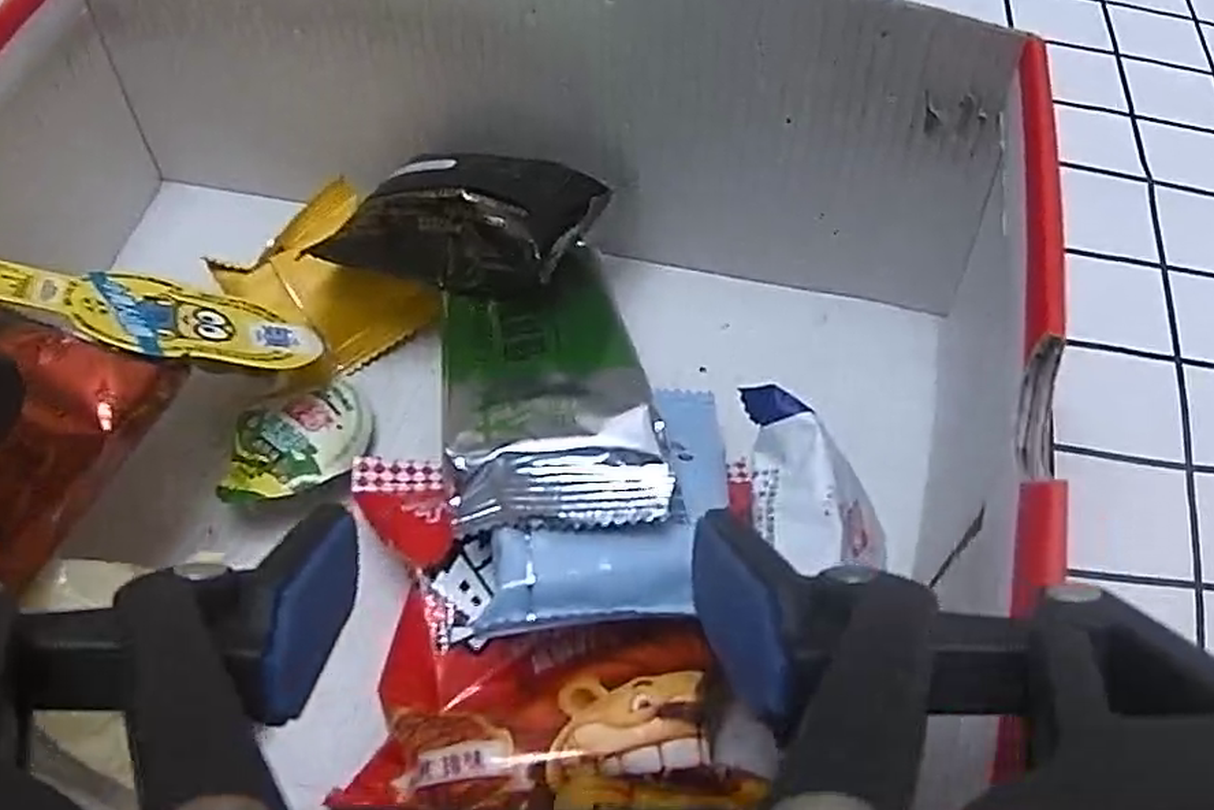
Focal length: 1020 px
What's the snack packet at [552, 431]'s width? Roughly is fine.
Approximately 45 mm
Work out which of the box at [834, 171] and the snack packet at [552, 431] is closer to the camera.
The snack packet
